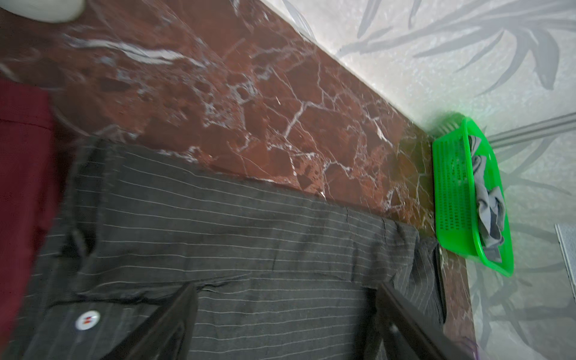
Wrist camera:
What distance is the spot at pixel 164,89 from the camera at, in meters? around 0.233 meters
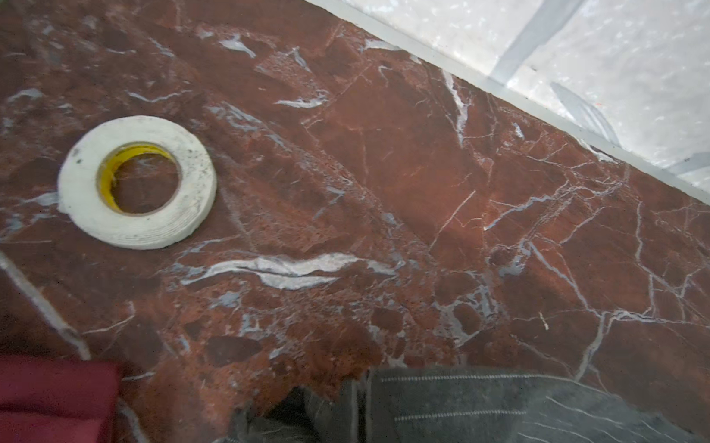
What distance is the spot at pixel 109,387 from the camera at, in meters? around 0.135 meters
